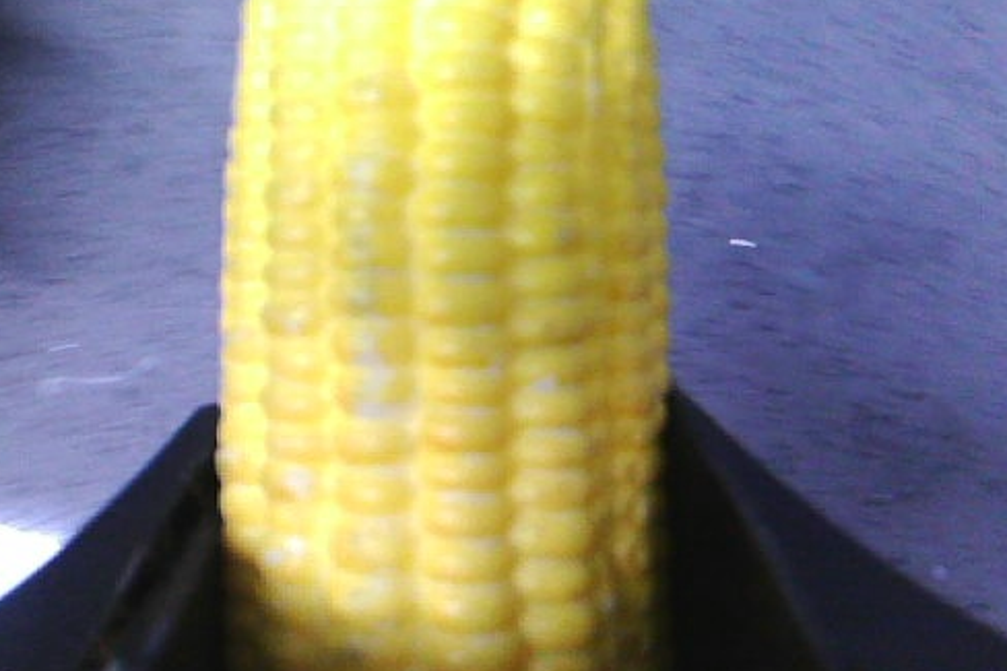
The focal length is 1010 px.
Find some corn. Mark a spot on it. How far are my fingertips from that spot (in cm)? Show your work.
Where the fingertips would meet: pixel (448, 476), depth ~ 11.7 cm
Corn: pixel (448, 244), depth ~ 8.3 cm
Forward = object depth - fingertip depth = 8.3 - 11.7 = -3.4 cm
Right of the fingertips ~ -0.1 cm
Down from the fingertips ~ -2.8 cm
Distance = sqrt(forward**2 + right**2 + down**2) = sqrt((-3.4)**2 + (-0.1)**2 + (-2.8)**2) = 4.4 cm
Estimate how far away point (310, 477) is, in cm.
8.2
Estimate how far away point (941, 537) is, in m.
0.263
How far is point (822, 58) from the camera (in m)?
0.297
